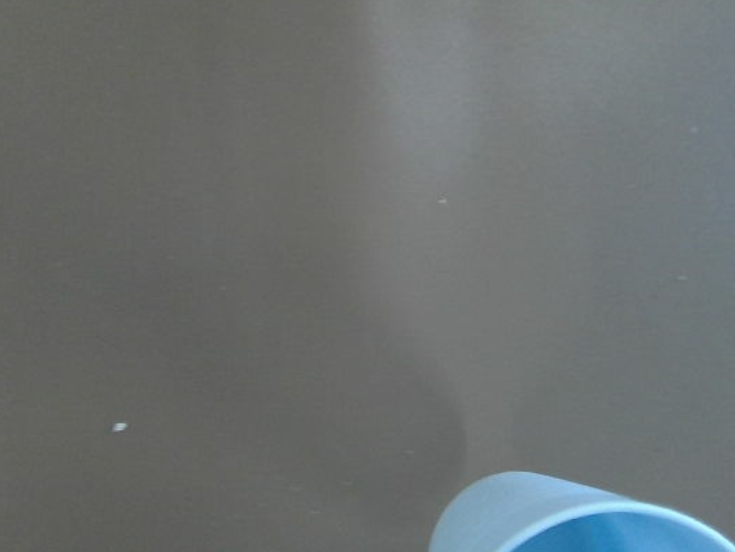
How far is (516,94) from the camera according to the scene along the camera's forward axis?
265 mm

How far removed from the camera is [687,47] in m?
0.274

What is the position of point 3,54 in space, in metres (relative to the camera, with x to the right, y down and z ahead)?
(-0.137, -0.083, 0.250)

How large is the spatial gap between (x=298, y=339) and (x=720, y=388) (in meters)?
0.174

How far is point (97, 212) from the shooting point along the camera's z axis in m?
0.247

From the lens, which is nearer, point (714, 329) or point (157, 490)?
point (157, 490)

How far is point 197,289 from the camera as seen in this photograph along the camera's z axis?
0.247 metres

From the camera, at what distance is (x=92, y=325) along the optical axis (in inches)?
9.54

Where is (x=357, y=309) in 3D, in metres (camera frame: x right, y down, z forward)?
(-0.004, 0.013, 0.251)

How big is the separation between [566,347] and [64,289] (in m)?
0.194

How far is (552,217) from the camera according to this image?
0.261m

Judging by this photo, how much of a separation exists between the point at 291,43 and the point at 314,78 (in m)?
0.017

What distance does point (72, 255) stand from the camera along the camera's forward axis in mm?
244

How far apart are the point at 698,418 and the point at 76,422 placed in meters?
0.243

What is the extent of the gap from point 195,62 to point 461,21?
108mm

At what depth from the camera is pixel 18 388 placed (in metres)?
0.238

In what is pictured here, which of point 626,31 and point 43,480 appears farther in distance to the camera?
point 626,31

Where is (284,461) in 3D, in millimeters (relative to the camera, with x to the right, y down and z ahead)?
(-31, 70, 242)

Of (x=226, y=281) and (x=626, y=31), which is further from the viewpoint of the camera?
(x=626, y=31)

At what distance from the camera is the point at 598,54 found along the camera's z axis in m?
0.270
